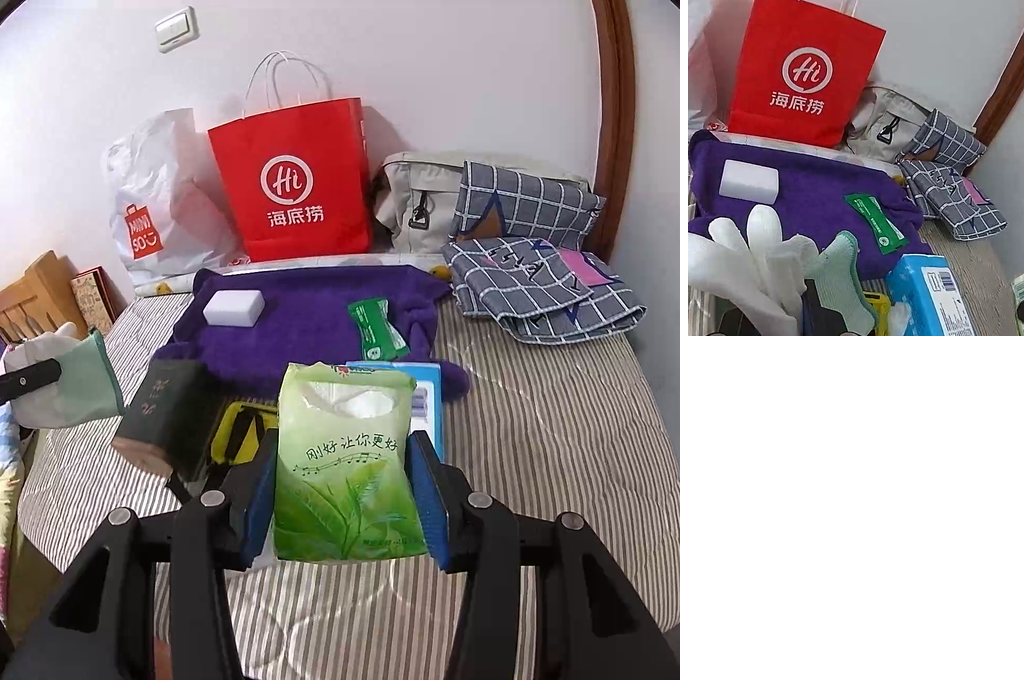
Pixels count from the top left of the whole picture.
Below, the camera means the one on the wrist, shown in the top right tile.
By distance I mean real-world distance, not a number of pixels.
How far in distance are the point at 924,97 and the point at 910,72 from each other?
91 mm

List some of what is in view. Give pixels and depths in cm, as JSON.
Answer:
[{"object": "blue tissue box", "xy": [932, 305], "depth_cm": 29.8}, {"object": "mint cuff", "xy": [841, 280], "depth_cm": 15.0}]

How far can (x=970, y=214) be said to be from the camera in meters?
0.569

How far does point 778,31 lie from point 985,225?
56.6 cm

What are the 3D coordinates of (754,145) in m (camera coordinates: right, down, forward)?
(-0.161, -0.040, 0.419)

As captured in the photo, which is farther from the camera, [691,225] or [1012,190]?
[1012,190]

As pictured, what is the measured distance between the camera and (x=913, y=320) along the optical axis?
0.300 m

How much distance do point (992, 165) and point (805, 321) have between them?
2.816 ft

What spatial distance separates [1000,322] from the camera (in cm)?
43.0

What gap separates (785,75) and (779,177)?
17.4 cm

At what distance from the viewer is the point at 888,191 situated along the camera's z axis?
509mm

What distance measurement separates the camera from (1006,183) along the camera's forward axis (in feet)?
2.462

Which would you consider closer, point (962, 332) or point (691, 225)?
point (691, 225)

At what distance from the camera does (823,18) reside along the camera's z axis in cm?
40.1

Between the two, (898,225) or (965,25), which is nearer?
(898,225)

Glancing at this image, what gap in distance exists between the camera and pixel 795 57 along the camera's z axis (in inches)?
16.69

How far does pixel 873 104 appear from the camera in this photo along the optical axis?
563 millimetres

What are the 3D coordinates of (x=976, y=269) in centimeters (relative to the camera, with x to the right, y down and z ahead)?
(26.6, 19.4, 51.4)
